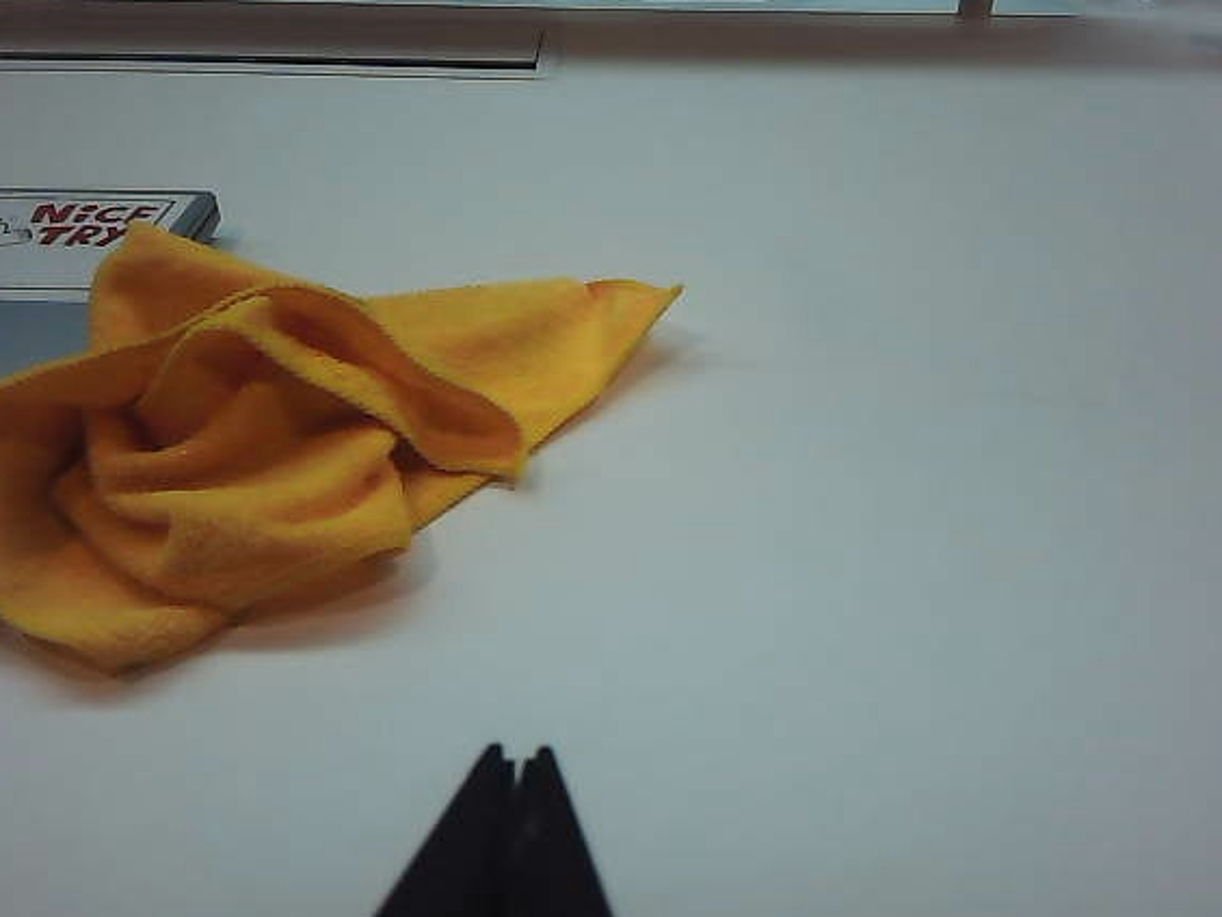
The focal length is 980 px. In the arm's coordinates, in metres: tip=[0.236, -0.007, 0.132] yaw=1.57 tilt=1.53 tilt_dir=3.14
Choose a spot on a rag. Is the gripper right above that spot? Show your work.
Rag: pixel (256, 440)
Going straight down, the gripper lands: below the image
Gap right in the image ≈ -0.095 m
Gap up in the image ≈ 0.170 m
Image right, in the arm's axes = (cos(yaw), sin(yaw)) = (cos(1.57), sin(1.57)) = (0.001, 1.000)
Image up, in the arm's axes = (-sin(yaw), cos(yaw)) = (-1.000, 0.001)
Move = gap right * image right + gap up * image up = -0.095 * (0.001, 1.000) + 0.170 * (-1.000, 0.001) = (-0.170, -0.095) m
Target = tip + move = (0.236, -0.007) + (-0.170, -0.095) = (0.066, -0.102) m
Distance to move = sqrt((-0.170)^2 + (-0.095)^2) = 0.195 m
Lined up (within 0.02 m)? 0.195 >= 0.02, so no
